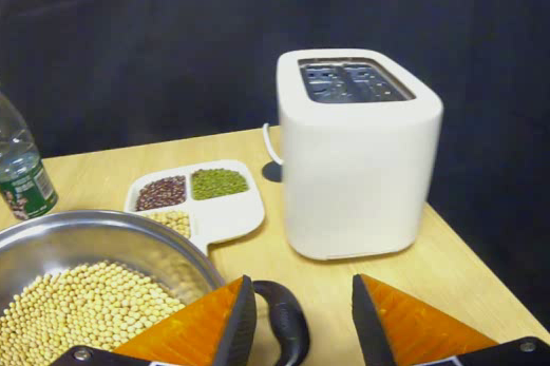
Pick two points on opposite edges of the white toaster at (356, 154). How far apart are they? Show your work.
True size: about 11.1 cm
Edges: (281, 155), (436, 153)
Size in pixels = sqrt((436 - 281)^2 + (155 - 153)^2) = 155 px
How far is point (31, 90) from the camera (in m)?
0.446
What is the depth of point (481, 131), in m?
0.621
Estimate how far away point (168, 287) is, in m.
0.225
